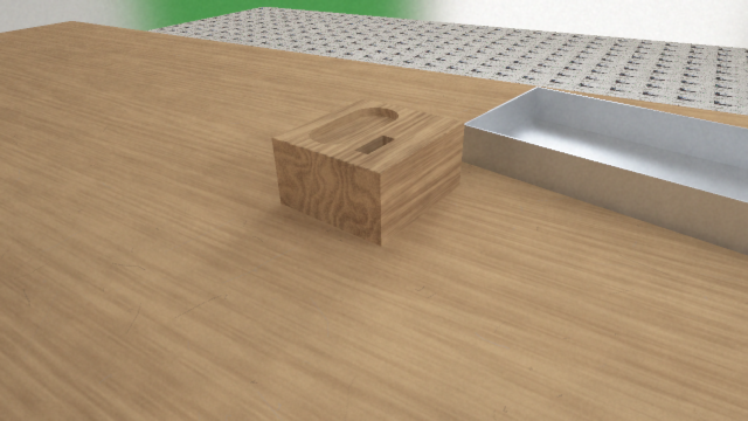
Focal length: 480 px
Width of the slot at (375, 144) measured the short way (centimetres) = 1.2 centimeters
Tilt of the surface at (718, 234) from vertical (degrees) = 0 deg
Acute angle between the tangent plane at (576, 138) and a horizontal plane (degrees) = 0 deg
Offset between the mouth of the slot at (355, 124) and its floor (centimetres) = 0.8 centimeters
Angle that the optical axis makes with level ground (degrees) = 31 deg
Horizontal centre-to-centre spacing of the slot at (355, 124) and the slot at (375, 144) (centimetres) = 4.3 centimeters
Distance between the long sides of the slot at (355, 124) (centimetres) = 4.1 centimeters
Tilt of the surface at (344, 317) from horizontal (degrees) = 0 deg
